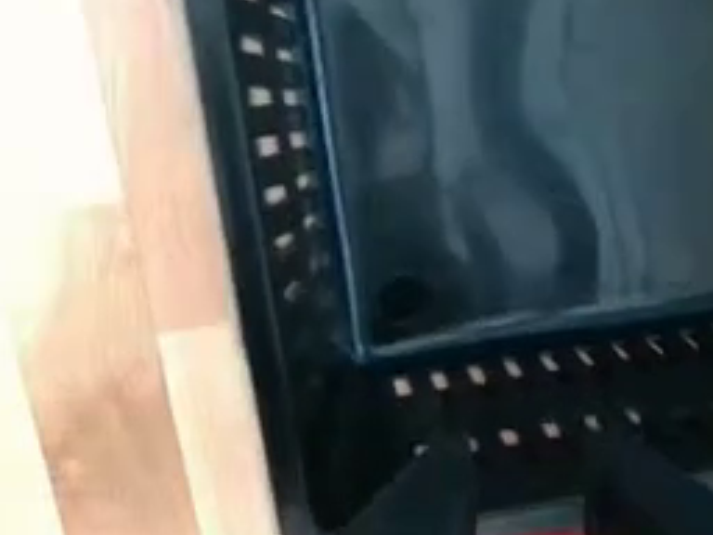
In this image, the depth of the spot at pixel column 299, row 43 is roughly 0.298 m.
In this image, the depth of the spot at pixel column 369, row 224 is roughly 0.315 m.
In this image, the depth of the spot at pixel column 374, row 29 is roughly 0.308 m.
In this image, the depth of the spot at pixel column 343, row 171 is roughly 0.312 m.
In this image, the depth of the spot at pixel column 508, row 232 is roughly 0.318 m.
In this image, the depth of the spot at pixel column 93, row 20 is roughly 0.311 m.
The vector from the spot at pixel column 641, row 249 to the spot at pixel column 343, row 171 has a length of 0.110 m.
